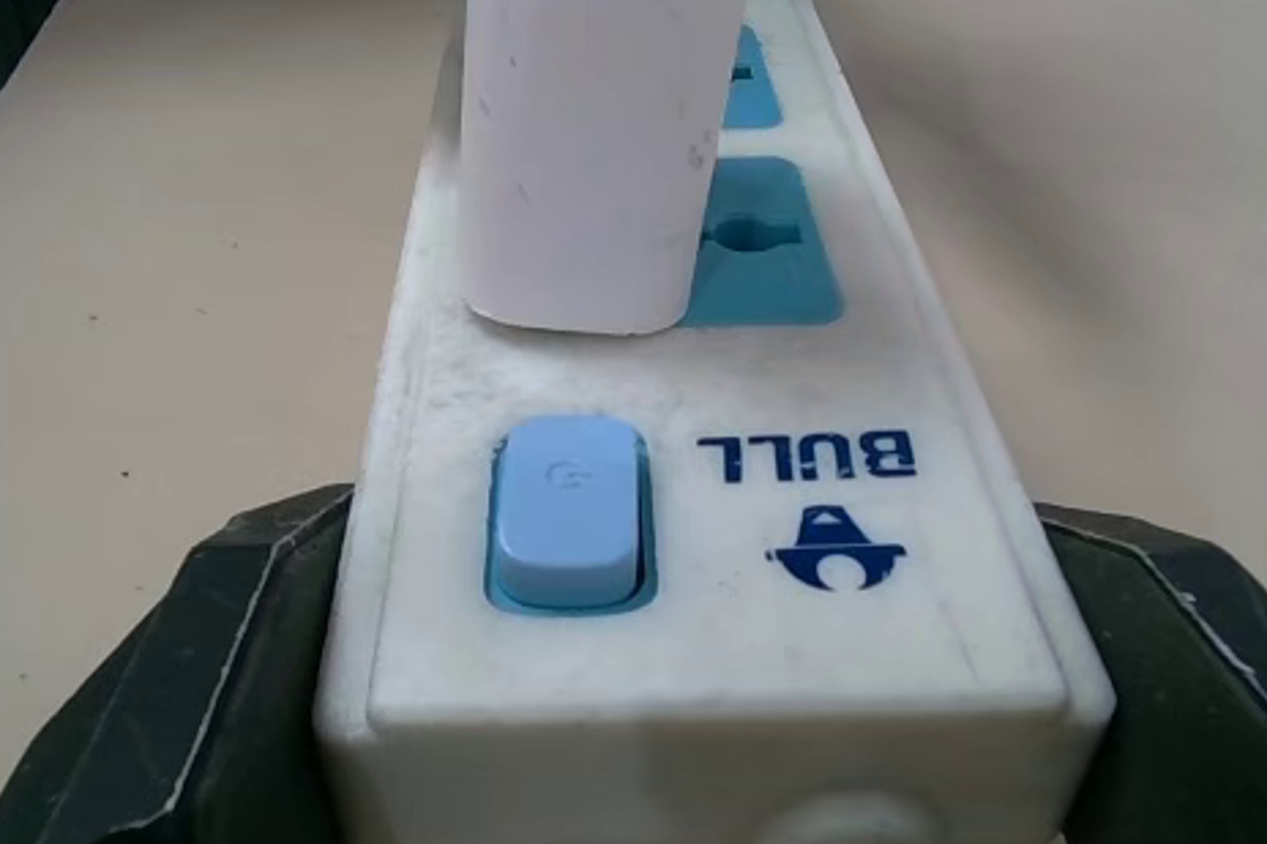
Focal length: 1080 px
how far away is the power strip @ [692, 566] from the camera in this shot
8.1 cm
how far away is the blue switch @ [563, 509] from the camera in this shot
8.0 cm
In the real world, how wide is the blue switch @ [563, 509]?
1.2 cm
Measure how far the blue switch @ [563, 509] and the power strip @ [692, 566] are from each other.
1.1 cm
